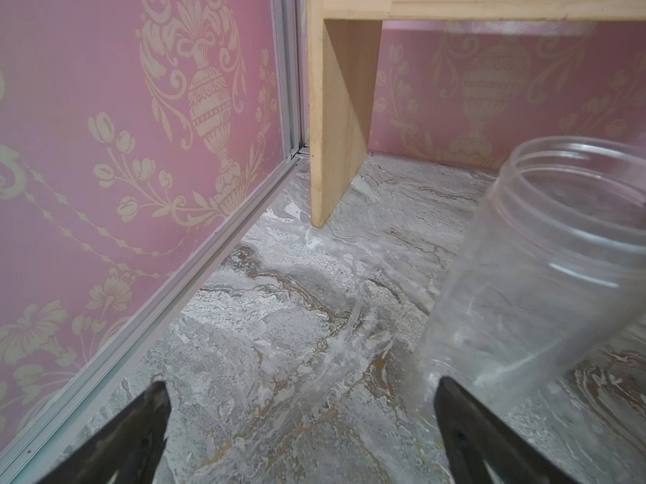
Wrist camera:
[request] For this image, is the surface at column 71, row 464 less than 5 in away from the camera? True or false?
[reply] true
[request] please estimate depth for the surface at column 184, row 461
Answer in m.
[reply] approx. 0.176 m
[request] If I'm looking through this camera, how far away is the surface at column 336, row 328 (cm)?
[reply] approx. 24.8 cm
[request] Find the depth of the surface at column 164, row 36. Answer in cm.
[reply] approx. 26.3 cm
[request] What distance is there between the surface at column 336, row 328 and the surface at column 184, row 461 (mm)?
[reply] approx. 141 mm
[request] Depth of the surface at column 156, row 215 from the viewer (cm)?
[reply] approx. 30.5 cm
